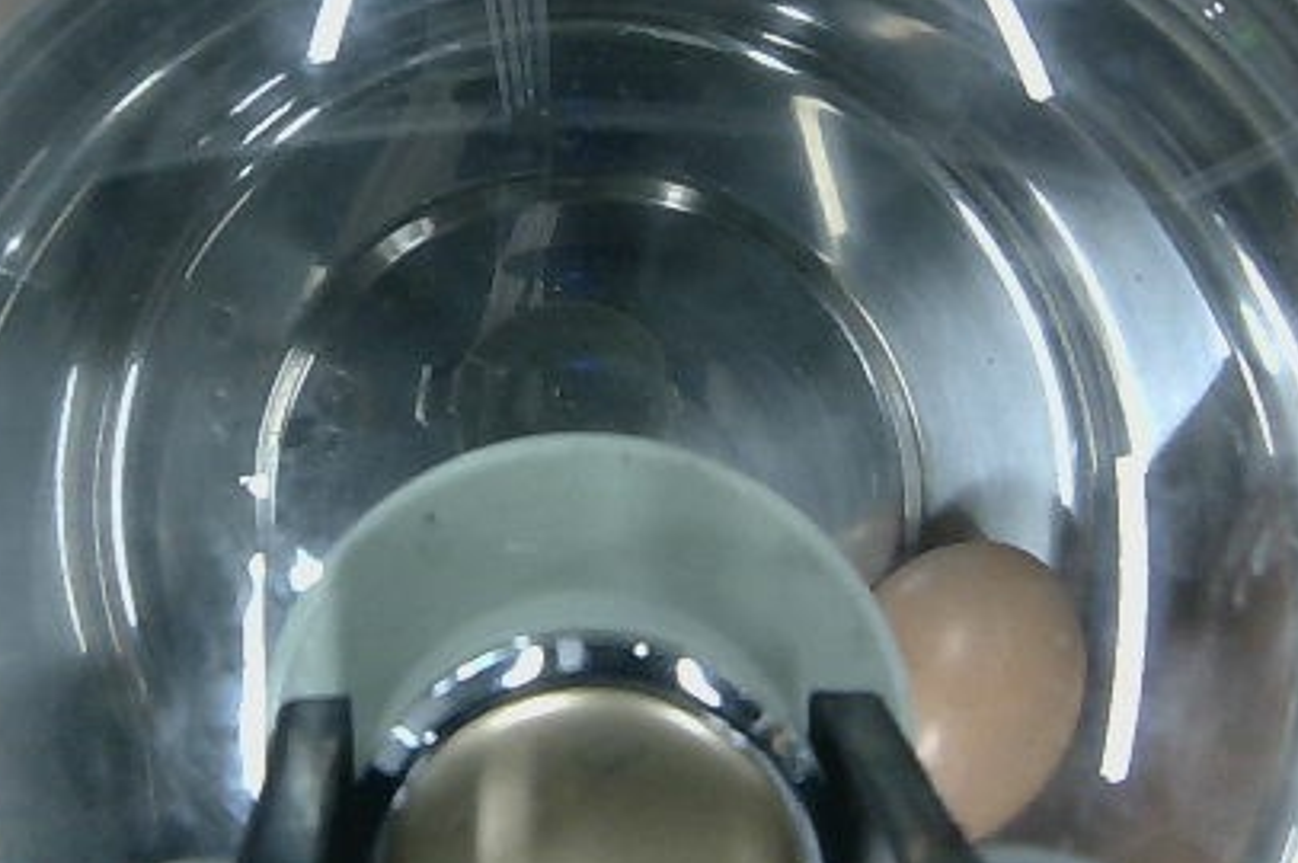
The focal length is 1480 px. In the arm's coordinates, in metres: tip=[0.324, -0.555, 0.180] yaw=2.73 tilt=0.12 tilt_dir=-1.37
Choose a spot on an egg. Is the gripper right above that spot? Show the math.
Egg: pixel (983, 618)
Spot straight below the gripper: (579, 788)
Gap right in the picture: about 0.070 m
Gap up in the picture: about -0.008 m (measured in the arm's xy plane; from this camera angle, the point appears above the landing spot)
Picture right, in the arm's axes = (cos(yaw), sin(yaw)) = (cos(2.73), sin(2.73)) = (-0.916, 0.400)
Picture up, in the arm's axes = (-sin(yaw), cos(yaw)) = (-0.400, -0.916)
Move = gap right * picture right + gap up * picture up = 0.070 * (-0.916, 0.400) + (-0.008) * (-0.400, -0.916) = (-0.061, 0.035) m
New position = tip + move = (0.324, -0.555) + (-0.061, 0.035) = (0.263, -0.520) m
Distance to move = sqrt((-0.061)^2 + 0.035^2) = 0.070 m
Lined up (within 0.02 m)? 0.070 >= 0.02, so no
